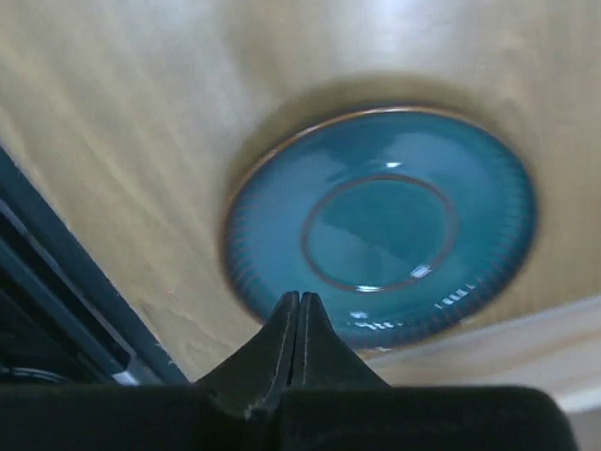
Q1. What is the distance between the camera and the spot at pixel [582, 404]?
A1. About 22.7 centimetres.

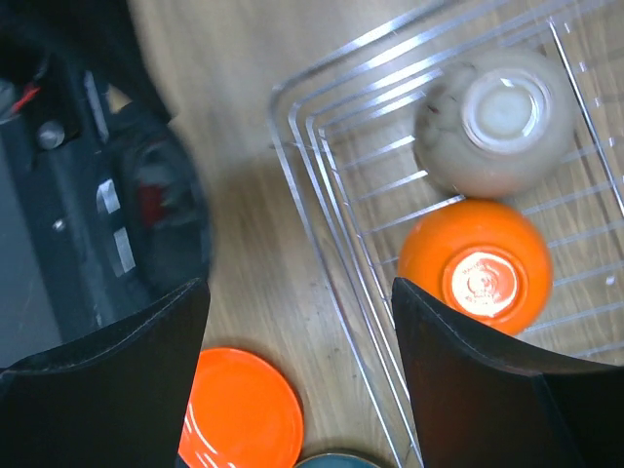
Q2. What is the distance between the camera and the spot at pixel [559, 172]?
A2. About 31.5 centimetres.

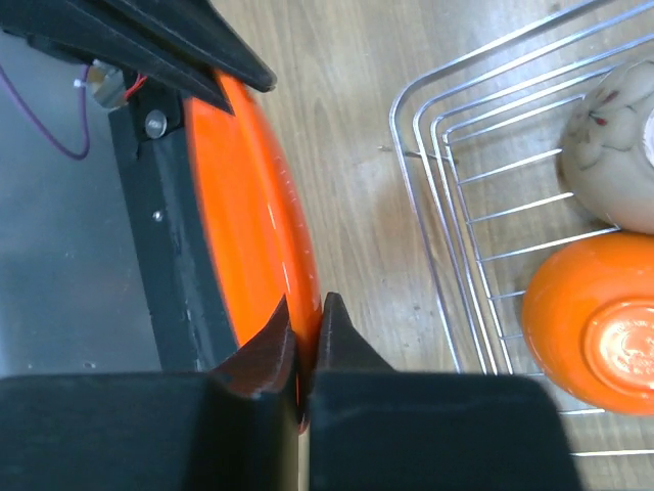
Q3. What is the distance between the camera and the spot at pixel [322, 349]?
A3. About 9.1 centimetres.

